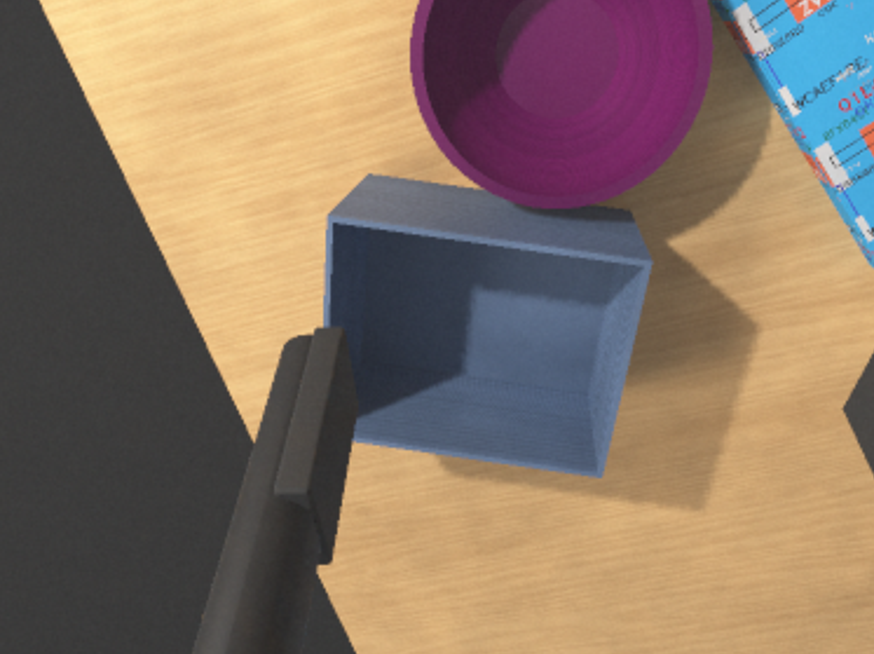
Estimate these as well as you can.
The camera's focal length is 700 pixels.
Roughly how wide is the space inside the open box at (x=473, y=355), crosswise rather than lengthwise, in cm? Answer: 9.1cm
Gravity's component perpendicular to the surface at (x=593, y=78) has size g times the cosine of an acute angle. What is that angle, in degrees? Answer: 0 deg
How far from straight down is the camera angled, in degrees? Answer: 26 deg
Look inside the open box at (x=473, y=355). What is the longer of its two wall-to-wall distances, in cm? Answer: 11.3cm
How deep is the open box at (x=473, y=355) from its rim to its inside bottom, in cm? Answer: 6.5cm
